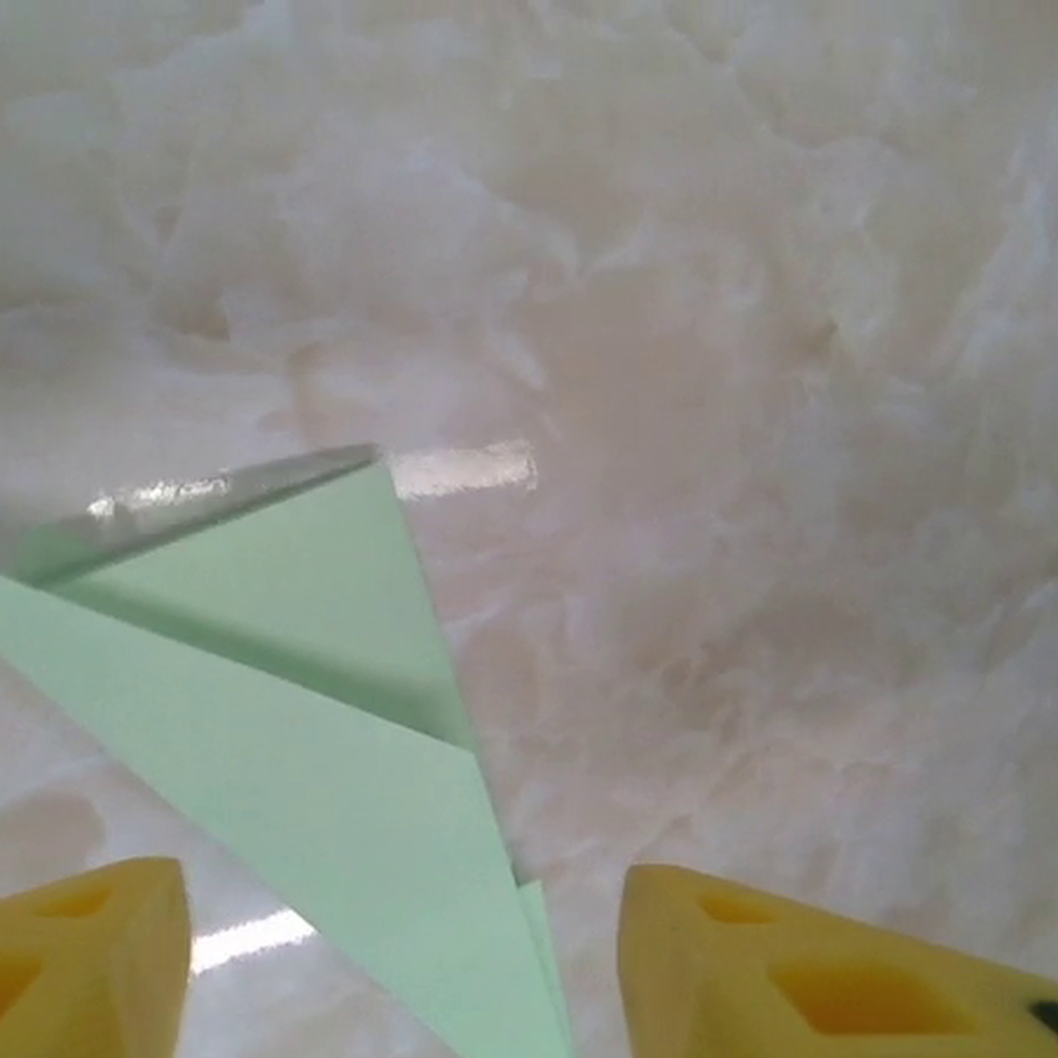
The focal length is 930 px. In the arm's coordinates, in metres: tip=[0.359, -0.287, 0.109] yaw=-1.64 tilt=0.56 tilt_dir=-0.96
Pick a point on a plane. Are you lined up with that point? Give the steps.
Plane: at (300, 726)
Where the gripper would land: (196, 697)
Offset right in the image ≈ 0.022 m
Offset up in the image ≈ -0.008 m
Image right, in the arm's axes = (cos(yaw), sin(yaw)) = (cos(-1.64), sin(-1.64)) = (-0.069, -0.998)
Image up, in the arm's axes = (-sin(yaw), cos(yaw)) = (0.998, -0.069)
Move = offset right × image right + offset up × image up = 0.022 × (-0.069, -0.998) + (-0.008) × (0.998, -0.069) = (-0.010, -0.021) m
Target = tip + move = (0.359, -0.287) + (-0.010, -0.021) = (0.349, -0.308) m
Length of the move = √((-0.010)² + (-0.021)²) = 0.023 m
Lined up (within 0.02 m)? 0.023 ≥ 0.02, so no
